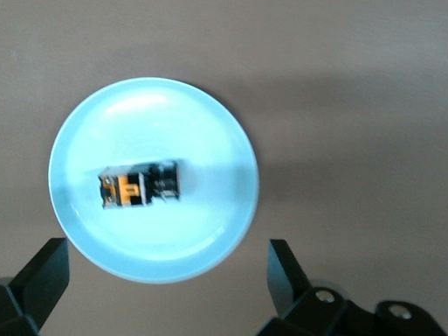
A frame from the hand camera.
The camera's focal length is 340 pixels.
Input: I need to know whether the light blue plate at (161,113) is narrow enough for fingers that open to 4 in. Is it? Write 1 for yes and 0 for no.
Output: 0
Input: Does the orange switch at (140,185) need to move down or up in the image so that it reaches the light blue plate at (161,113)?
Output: up
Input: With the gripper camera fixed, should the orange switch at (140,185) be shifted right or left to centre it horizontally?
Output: right
